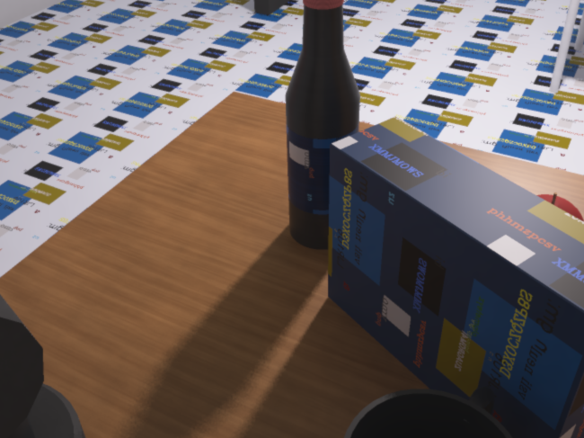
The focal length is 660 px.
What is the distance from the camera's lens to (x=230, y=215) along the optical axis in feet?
2.068

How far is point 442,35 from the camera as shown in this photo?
101.91 inches

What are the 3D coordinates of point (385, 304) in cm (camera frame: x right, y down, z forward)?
(6.7, 6.1, 47.3)

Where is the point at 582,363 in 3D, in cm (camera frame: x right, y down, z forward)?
(14.8, 7.4, 34.0)

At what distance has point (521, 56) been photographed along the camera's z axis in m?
2.425

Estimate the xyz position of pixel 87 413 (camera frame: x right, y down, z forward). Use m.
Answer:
(-0.142, 0.135, 0.460)

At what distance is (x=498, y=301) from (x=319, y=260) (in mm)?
224

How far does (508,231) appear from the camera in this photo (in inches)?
14.71

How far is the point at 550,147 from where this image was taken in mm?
1938

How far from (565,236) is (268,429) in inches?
8.95

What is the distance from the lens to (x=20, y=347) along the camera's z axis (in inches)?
12.34

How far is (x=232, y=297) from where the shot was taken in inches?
21.46

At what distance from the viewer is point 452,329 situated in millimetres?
420

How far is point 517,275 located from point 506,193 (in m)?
0.067

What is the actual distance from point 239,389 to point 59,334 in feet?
0.507

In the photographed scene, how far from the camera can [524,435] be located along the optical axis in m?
0.402
